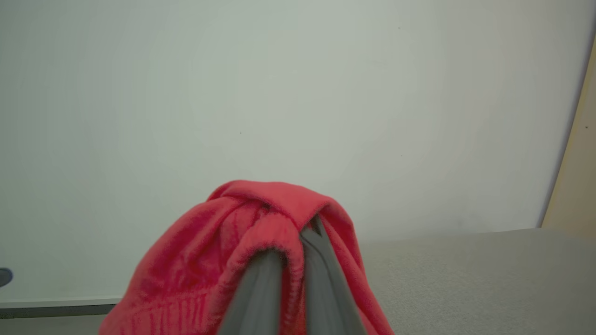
In this image, which is closer: the point at <472, 56> or the point at <57, 230>?
point at <57, 230>

Camera-to-point at <239, 28> range in meters? Just the number.
0.598

What is the depth value of the point at <411, 118> in meters? Just the number.
0.756

The point at <277, 23>: less than 0.3 metres from camera? Reply YES or NO.
NO

Give the 3D distance separating the point at <411, 118> and the point at <472, 56>. [meters] Just the number.
0.300

How far into the scene is the point at <373, 237>, counting from the camera in meters? Just the number.
0.845

Work out how far the point at <277, 23> is from the point at <57, 230>. [meters] Just the number.
0.861

For this image, is the point at <201, 69> less than 0.3 metres away from the camera? Reply YES or NO.
NO

